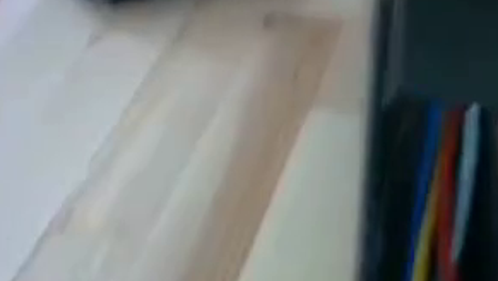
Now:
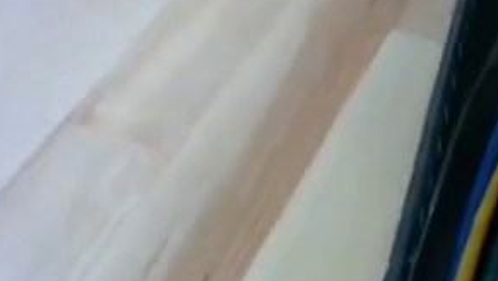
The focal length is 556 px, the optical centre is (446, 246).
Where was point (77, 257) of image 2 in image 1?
out of view
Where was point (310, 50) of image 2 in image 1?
[246, 139]
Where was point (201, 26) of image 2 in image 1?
[151, 133]
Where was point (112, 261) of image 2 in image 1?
out of view
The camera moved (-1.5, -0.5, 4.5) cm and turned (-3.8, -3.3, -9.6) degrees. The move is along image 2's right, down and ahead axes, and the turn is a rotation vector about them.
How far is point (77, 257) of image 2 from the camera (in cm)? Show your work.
Match in image 1: out of view, so can't triangulate
Depth by eye ≈ 17.2 cm
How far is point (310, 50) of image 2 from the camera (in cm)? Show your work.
Match in image 1: (246, 139)
Lens distortion: small
Corrected for the turn = (246, 139) rotated by (3.8, 3.3, 9.6) degrees = (302, 73)
Disparity in y = 73 − 50 = 23 px
Pixels from centre = 73 − 246 = -173 px
Depth = (focal length × move down − pixels from centre × move ahead) ÷ disparity = (556 × (-0.5) − (-173) × 4.5) ÷ 23 = (-278 − (-778.5)) ÷ 23 = 500.5 ÷ 23 = 21.8 cm
